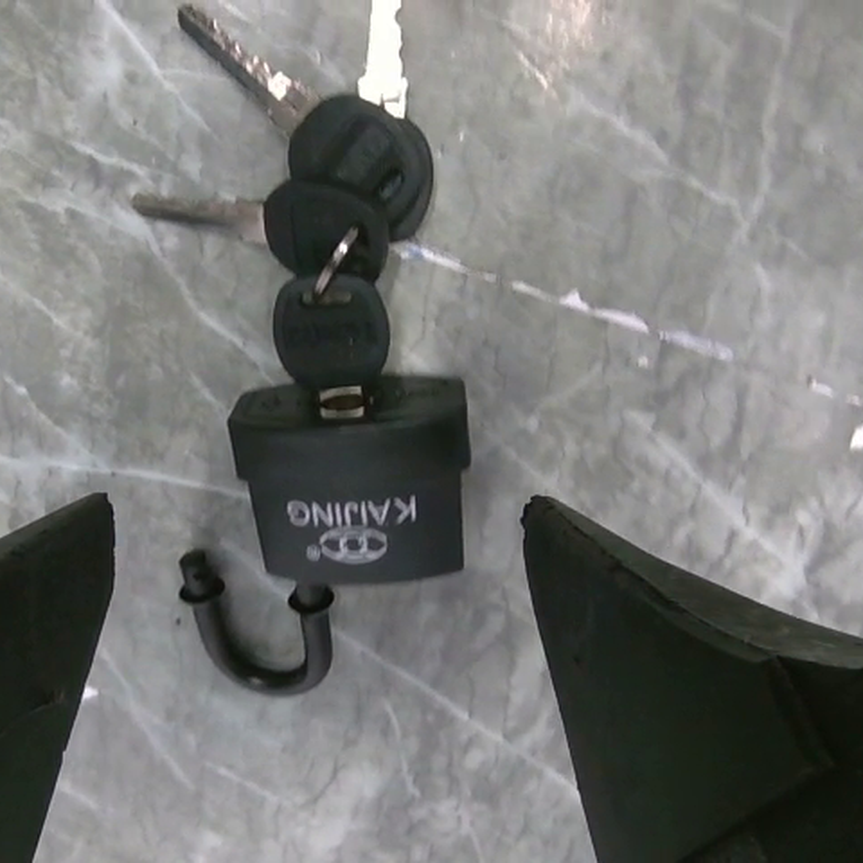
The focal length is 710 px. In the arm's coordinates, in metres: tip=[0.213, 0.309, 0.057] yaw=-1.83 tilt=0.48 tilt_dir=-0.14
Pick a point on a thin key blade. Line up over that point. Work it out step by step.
Thin key blade: at (286, 99)
Going straight down, the gripper lands at: (325, 477)
Error right in the picture ~ -0.009 m
Error up in the picture ~ 0.081 m
Picture right, in the arm's axes = (cos(yaw), sin(yaw)) = (cos(-1.83), sin(-1.83)) = (-0.256, -0.967)
Picture up, in the arm's axes = (-sin(yaw), cos(yaw)) = (0.967, -0.256)
Move = error right * picture right + error up * picture up = -0.009 * (-0.256, -0.967) + 0.081 * (0.967, -0.256) = (0.081, -0.012) m
Target = tip + move = (0.213, 0.309) + (0.081, -0.012) = (0.294, 0.297) m
Length of the move = sqrt(0.081**2 + (-0.012)**2) = 0.082 m
Lined up to begin with (within 0.02 m)? 0.082 >= 0.02, so no
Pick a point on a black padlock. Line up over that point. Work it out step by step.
Black padlock: at (355, 498)
Going straight down, the gripper lands at: (325, 477)
Error right in the picture ~ 0.007 m
Error up in the picture ~ -0.005 m
Picture right, in the arm's axes = (cos(yaw), sin(yaw)) = (cos(-1.83), sin(-1.83)) = (-0.256, -0.967)
Picture up, in the arm's axes = (-sin(yaw), cos(yaw)) = (0.967, -0.256)
Move = error right * picture right + error up * picture up = 0.007 * (-0.256, -0.967) + (-0.005) * (0.967, -0.256) = (-0.007, -0.005) m
Target = tip + move = (0.213, 0.309) + (-0.007, -0.005) = (0.206, 0.304) m
Length of the move = sqrt((-0.007)**2 + (-0.005)**2) = 0.009 m
Lined up to begin with (within 0.02 m)? 0.009 < 0.02, so yes
